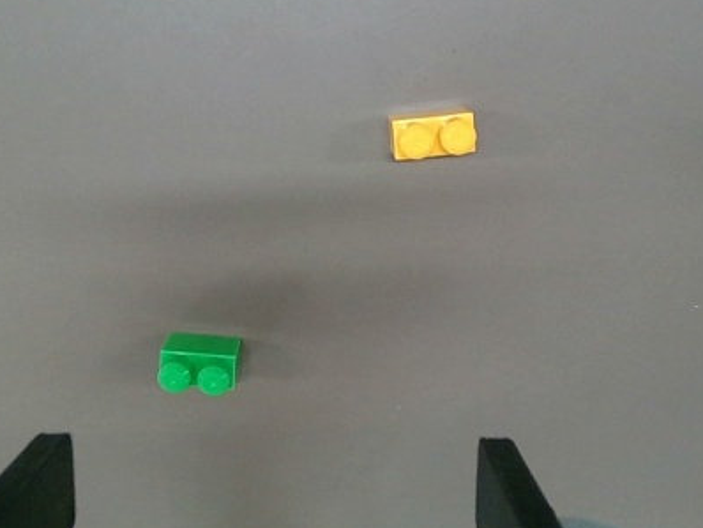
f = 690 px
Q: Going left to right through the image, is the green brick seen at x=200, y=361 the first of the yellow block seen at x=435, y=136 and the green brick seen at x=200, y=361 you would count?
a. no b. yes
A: b
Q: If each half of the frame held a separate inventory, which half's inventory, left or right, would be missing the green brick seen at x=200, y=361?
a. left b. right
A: b
